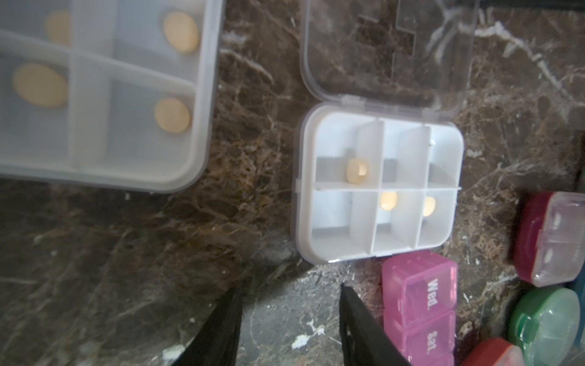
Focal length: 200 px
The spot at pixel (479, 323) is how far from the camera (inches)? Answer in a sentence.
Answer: From the lens, the spot at pixel (479, 323) is about 6.6 inches away.
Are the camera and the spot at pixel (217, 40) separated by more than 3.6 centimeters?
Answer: yes
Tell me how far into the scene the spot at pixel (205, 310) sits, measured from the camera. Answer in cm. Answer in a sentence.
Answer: The distance between the lens and the spot at pixel (205, 310) is 9.5 centimeters.
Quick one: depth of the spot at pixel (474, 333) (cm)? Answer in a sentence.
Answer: Relative to the camera, the spot at pixel (474, 333) sits at a depth of 16.8 centimeters.
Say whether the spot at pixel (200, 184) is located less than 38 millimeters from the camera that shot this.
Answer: no
